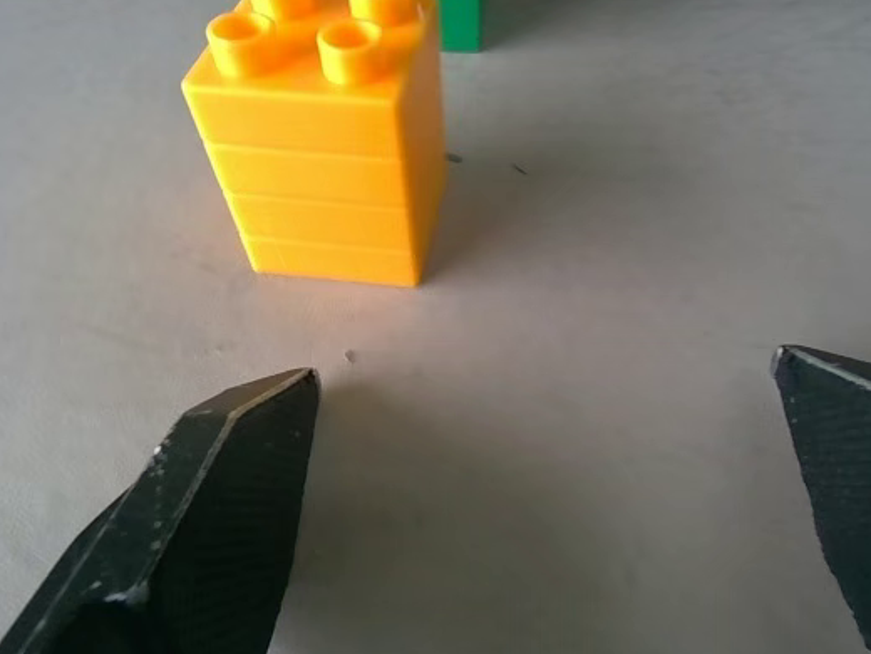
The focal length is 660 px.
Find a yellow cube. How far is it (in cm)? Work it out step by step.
Position in the image: (320, 123)
Endpoints: (193, 116), (444, 129)
Span in the image = sqrt((444 - 193)^2 + (129 - 116)^2) = 251 px
True span ≈ 3.9 cm
Depth = focal length * true span / span in the image = 660 * 3.9 / 251 = 10.3 cm
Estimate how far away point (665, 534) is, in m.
0.09
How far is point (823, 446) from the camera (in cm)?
8.6
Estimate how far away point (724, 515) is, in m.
0.09
